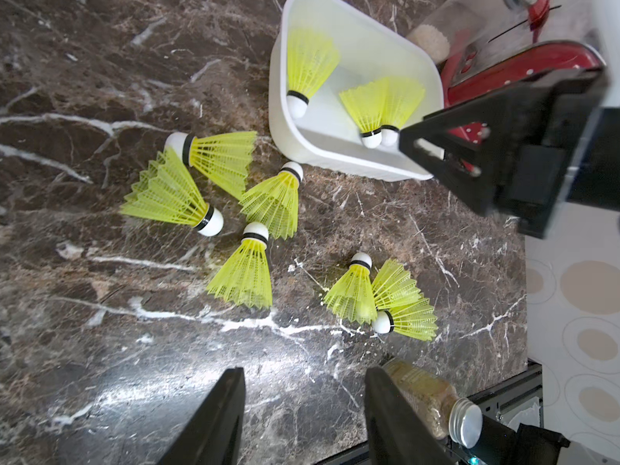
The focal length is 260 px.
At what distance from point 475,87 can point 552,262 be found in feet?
1.603

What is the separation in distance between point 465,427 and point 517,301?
0.428 meters

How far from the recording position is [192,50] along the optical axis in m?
0.261

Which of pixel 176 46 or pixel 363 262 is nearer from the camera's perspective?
pixel 176 46

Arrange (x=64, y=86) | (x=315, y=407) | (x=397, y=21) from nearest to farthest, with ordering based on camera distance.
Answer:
(x=64, y=86)
(x=315, y=407)
(x=397, y=21)

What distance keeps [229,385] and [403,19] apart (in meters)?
0.546

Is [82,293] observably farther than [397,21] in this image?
No

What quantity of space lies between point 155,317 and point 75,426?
0.092 meters

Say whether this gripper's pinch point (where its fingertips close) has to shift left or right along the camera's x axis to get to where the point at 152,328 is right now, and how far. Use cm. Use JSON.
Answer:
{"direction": "left", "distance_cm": 14.1}

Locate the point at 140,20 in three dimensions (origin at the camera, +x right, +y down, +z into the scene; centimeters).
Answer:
(-15.9, -18.5, 23.8)

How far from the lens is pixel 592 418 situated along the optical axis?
1.852ft

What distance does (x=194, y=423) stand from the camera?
0.218 ft

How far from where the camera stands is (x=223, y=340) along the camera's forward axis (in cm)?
26.4

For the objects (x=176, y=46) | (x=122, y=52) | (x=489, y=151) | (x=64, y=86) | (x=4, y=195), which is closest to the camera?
(x=489, y=151)

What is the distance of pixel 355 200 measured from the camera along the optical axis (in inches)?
14.31

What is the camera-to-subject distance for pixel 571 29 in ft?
1.045

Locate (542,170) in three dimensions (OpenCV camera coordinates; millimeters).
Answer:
(111, -28, 127)

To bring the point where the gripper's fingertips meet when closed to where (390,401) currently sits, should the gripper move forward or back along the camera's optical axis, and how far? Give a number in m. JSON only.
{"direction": "back", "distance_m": 0.020}

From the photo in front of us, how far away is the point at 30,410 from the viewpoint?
19.0 cm

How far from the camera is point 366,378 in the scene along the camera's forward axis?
9.2 centimetres

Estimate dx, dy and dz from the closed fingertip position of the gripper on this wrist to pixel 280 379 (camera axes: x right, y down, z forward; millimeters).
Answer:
(-32, 106, 199)

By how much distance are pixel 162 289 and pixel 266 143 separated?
18.0cm

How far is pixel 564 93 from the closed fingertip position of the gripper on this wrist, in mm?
169

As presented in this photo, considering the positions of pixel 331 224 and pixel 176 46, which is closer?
pixel 176 46

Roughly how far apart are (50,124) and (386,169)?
31.1 centimetres

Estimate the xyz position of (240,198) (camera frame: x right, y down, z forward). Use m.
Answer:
(-0.068, -0.031, 0.251)

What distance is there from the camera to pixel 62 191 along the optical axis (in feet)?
0.670
